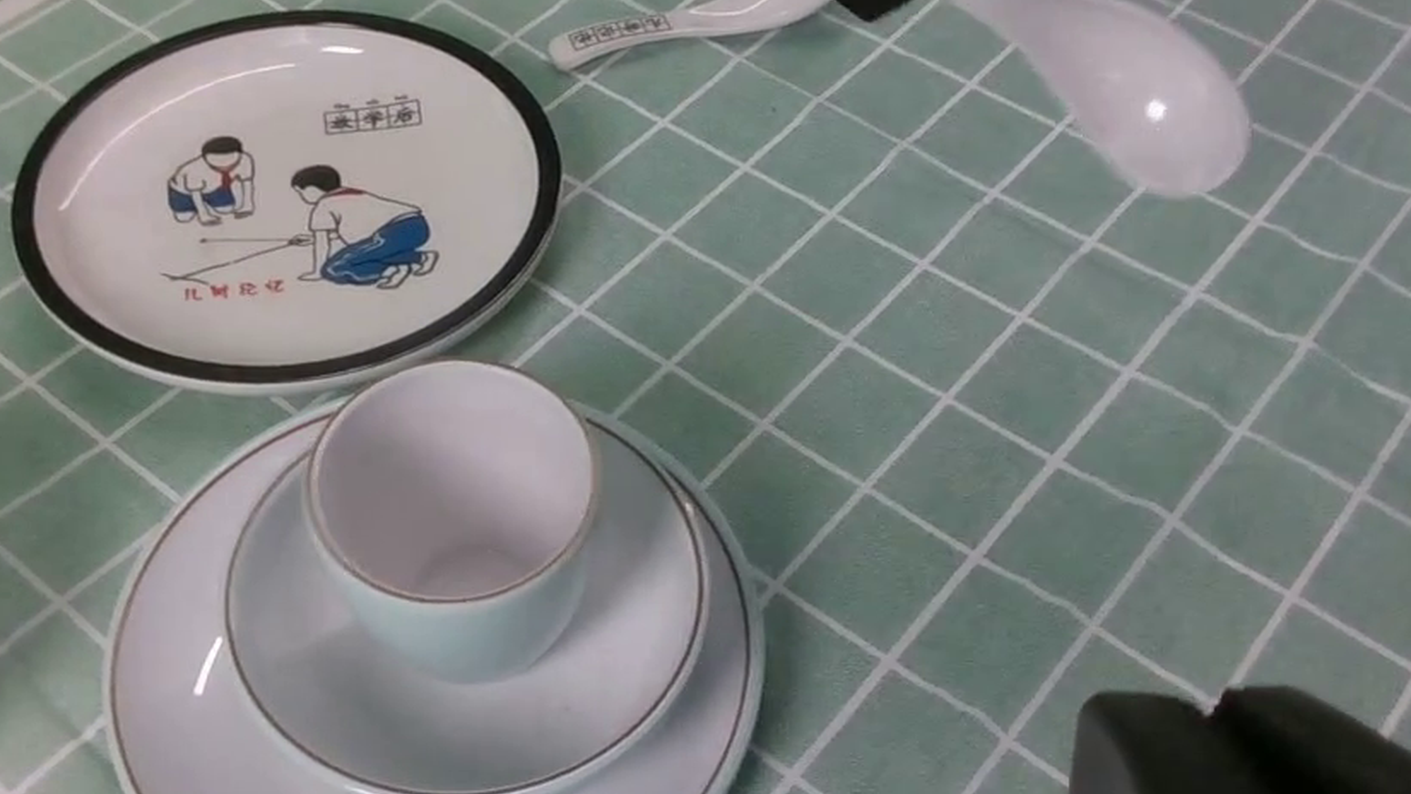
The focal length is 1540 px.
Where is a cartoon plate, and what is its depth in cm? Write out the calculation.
Pixel: (289, 185)
Edges: (12, 201), (556, 201)
Span in the image = 556 - 12 = 544 px
Physical span ≈ 18.6 cm
Distance = focal length × physical span / span in the image = 1540 × 18.6 / 544 = 52.7 cm
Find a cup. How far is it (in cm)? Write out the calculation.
Pixel: (448, 493)
Edges: (422, 667), (473, 362)
Span in the image = √((473 - 422)² + (667 - 362)²) = 309 px
Physical span ≈ 7.8 cm
Distance = focal length × physical span / span in the image = 1540 × 7.8 / 309 = 38.9 cm
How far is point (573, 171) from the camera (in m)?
0.578
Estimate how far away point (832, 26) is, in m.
0.633
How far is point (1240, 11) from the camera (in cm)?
64.1
